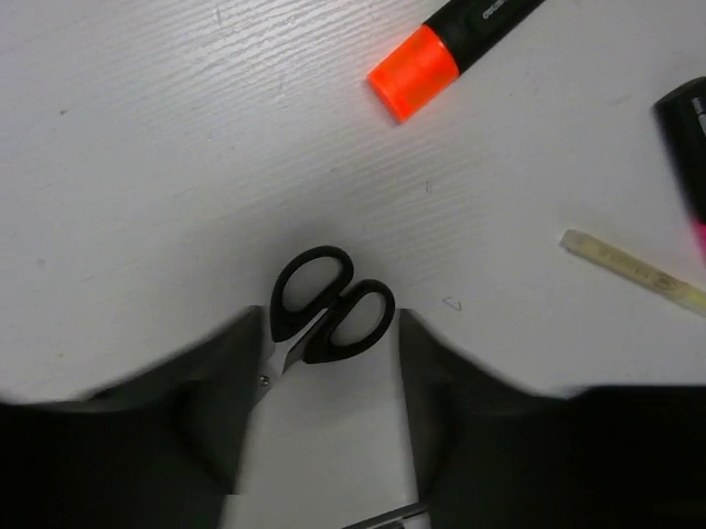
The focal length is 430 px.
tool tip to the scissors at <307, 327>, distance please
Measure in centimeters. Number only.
8.8
